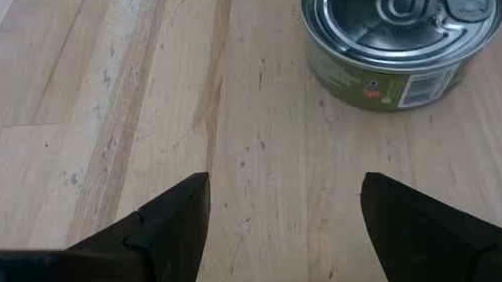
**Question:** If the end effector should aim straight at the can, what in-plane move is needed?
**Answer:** Right 54 millimetres, up 56 millimetres

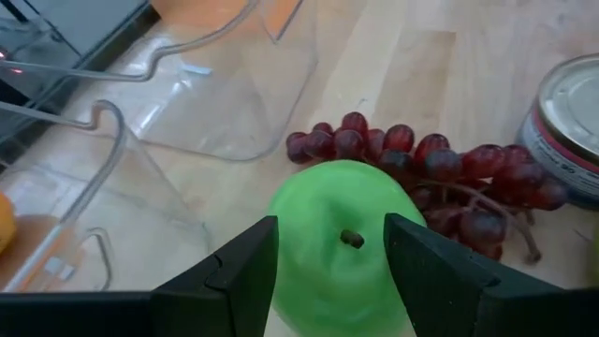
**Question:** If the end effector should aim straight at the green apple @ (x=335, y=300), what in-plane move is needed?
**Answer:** Right 3 millimetres, down 29 millimetres

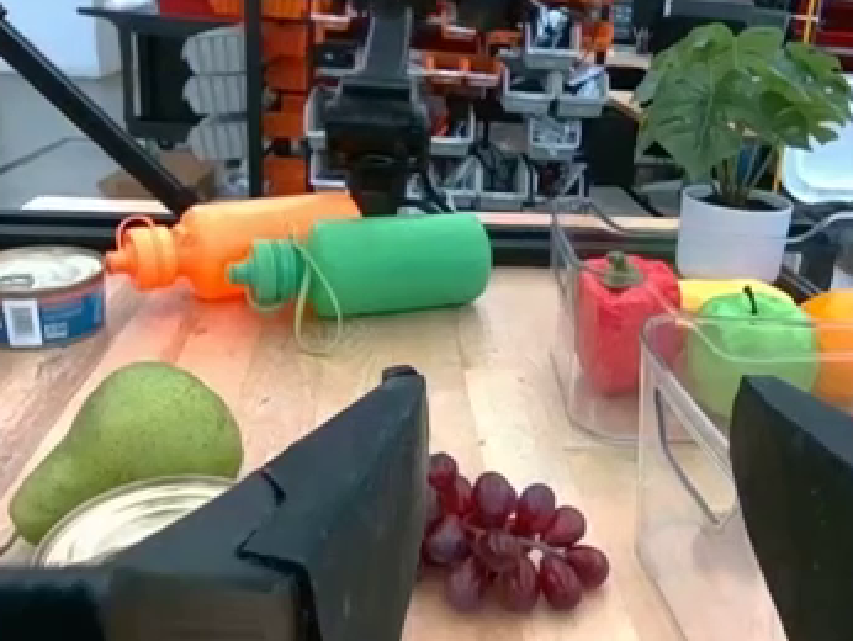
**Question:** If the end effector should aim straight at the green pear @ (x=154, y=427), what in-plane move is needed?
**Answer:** Left 156 millimetres, down 124 millimetres

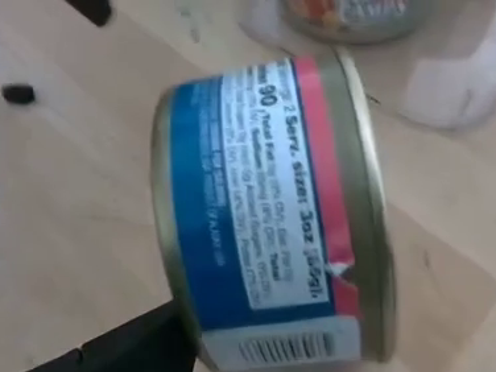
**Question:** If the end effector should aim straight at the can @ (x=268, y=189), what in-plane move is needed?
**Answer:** Left 18 millimetres, up 37 millimetres

